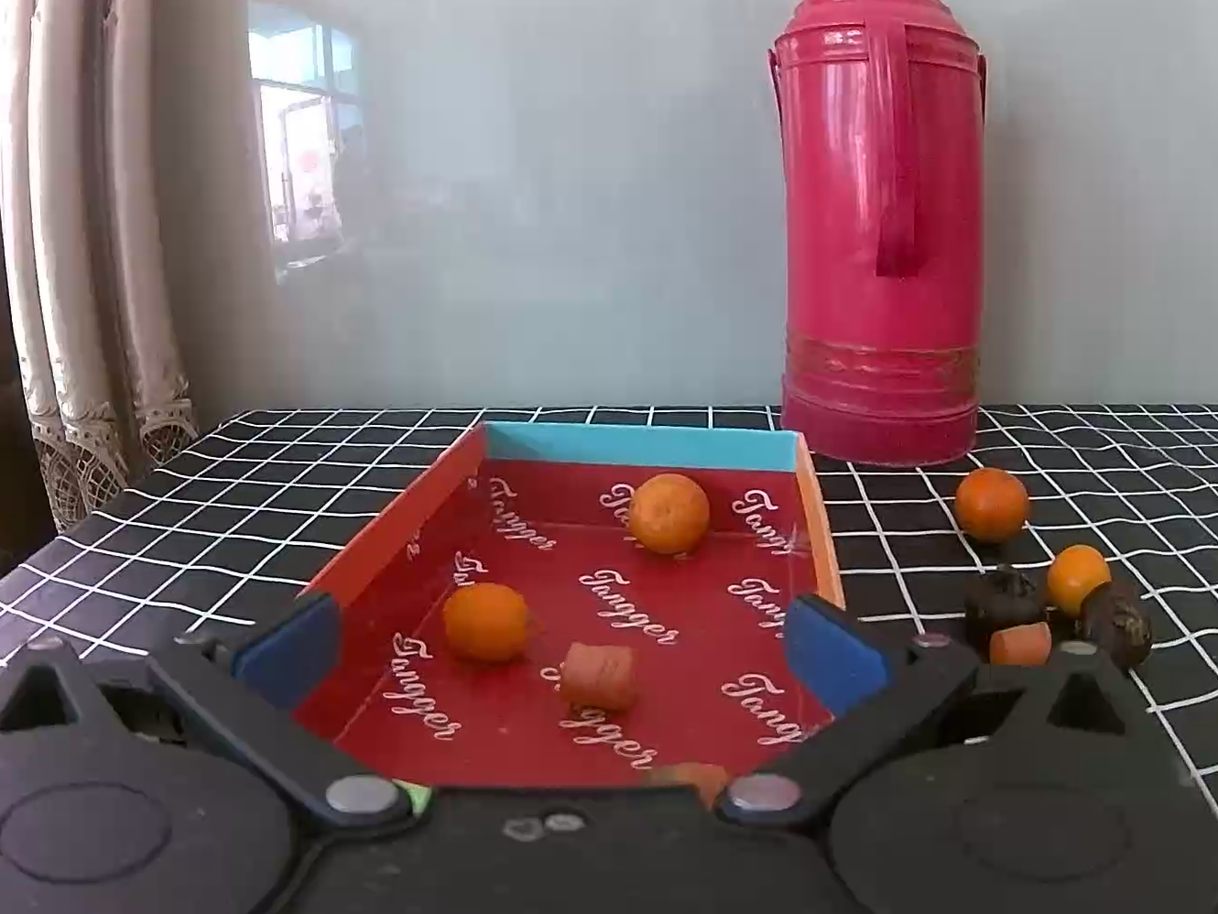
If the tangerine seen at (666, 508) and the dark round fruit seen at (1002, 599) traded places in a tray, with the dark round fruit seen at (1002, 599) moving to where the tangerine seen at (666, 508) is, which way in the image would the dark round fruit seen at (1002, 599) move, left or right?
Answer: left
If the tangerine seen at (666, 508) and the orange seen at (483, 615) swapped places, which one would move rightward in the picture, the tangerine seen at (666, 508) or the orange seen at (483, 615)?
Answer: the orange
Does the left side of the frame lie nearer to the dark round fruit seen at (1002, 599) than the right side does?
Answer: no
